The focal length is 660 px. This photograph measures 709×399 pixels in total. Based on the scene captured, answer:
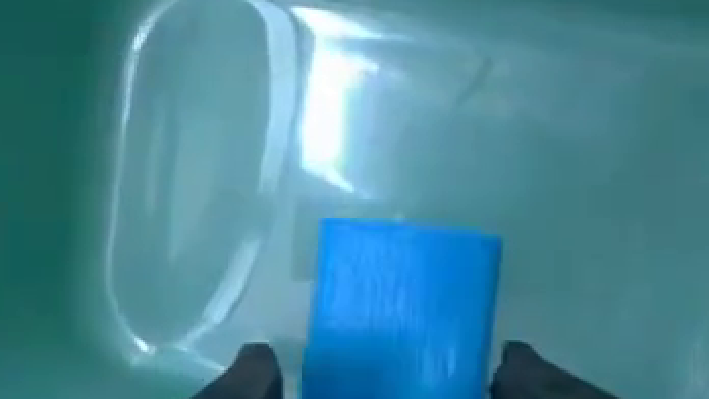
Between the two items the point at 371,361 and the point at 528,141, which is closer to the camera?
the point at 371,361

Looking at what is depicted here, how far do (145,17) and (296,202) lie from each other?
65 millimetres

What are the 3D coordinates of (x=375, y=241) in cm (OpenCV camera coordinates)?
(0.3, 0.6, 9.9)

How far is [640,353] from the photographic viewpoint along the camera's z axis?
0.587 feet

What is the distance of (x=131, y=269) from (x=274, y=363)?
0.332 feet

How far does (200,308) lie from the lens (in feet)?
0.60

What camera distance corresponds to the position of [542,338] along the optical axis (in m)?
0.18

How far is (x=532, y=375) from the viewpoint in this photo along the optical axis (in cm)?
9.1

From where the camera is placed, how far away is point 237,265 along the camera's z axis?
7.19 inches

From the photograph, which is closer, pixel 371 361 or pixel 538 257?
pixel 371 361

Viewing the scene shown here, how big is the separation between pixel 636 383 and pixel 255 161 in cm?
12.1

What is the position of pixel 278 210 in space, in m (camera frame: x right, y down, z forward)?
(-0.021, 0.003, 0.182)

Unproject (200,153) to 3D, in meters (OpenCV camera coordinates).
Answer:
(-0.043, -0.012, 0.183)

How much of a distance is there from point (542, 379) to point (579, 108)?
103mm

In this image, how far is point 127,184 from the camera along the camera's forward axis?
0.611 feet

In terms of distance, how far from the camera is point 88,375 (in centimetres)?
17.3

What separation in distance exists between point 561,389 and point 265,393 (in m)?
0.04

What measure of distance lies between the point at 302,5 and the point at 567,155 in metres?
0.08

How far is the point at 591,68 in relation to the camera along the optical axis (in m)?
0.17

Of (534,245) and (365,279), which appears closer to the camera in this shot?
(365,279)

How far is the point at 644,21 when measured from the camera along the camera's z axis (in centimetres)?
16.6
